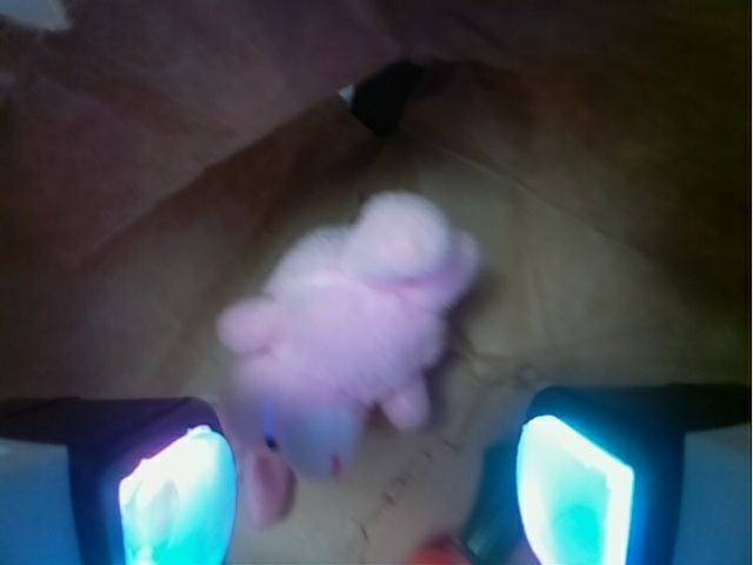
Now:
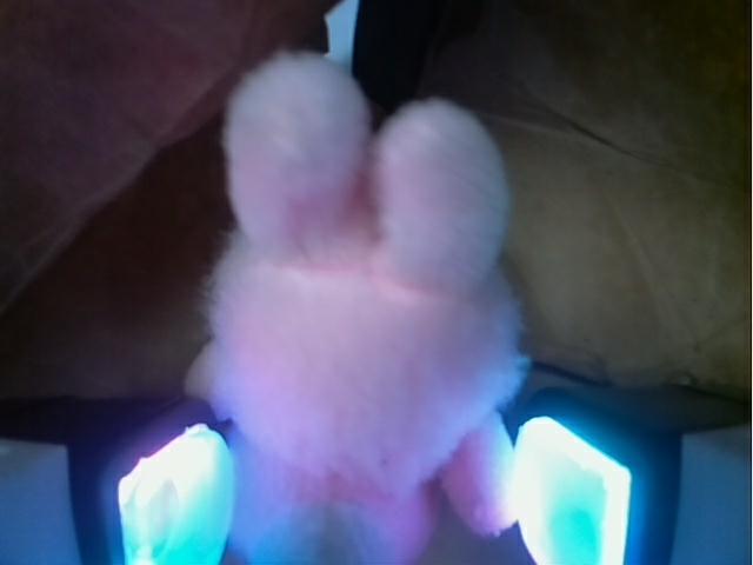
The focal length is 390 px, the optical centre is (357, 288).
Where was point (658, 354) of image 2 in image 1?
[520, 349]
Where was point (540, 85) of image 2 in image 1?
[487, 138]
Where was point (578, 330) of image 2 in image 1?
[469, 320]
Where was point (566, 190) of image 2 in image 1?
[490, 219]
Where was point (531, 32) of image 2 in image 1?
[485, 99]
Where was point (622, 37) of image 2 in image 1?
[557, 114]
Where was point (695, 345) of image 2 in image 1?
[550, 350]
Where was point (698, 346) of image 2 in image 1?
[552, 351]
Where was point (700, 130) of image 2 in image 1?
[606, 194]
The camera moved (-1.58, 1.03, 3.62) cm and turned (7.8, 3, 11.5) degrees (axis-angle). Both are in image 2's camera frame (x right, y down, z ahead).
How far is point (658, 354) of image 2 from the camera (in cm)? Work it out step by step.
Same point in image 1: (520, 349)
Lens distortion: too large to triangulate
Depth by eye: about 7.5 cm
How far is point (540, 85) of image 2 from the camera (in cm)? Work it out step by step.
Same point in image 1: (487, 138)
Lens distortion: too large to triangulate
Depth by eye: about 8.1 cm
